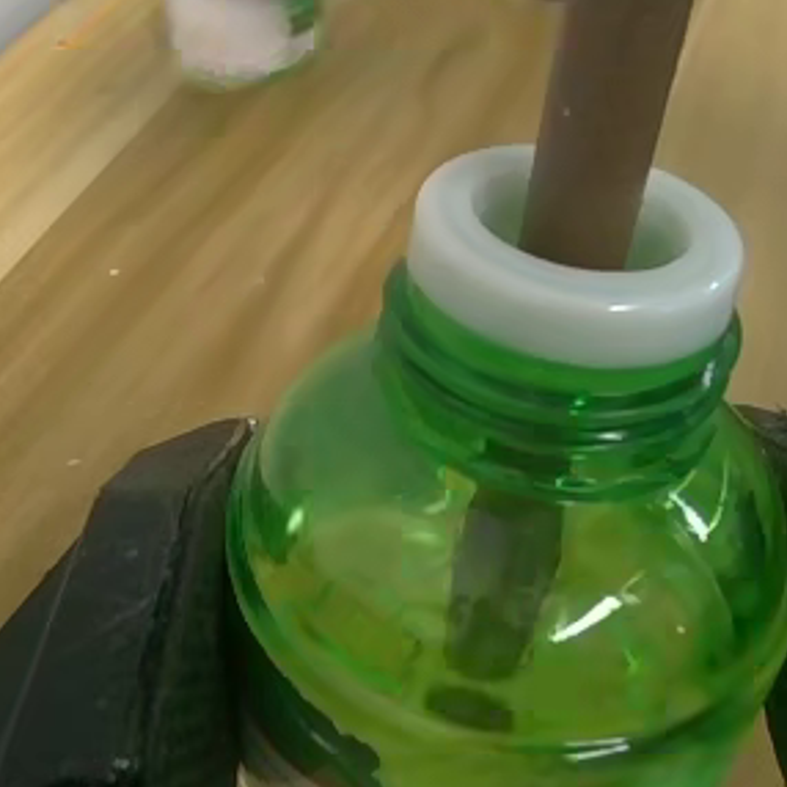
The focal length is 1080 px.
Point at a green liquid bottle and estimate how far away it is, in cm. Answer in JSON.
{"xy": [507, 634], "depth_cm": 7.0}
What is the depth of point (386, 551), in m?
0.071
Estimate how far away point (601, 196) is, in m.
0.069
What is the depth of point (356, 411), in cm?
7.6
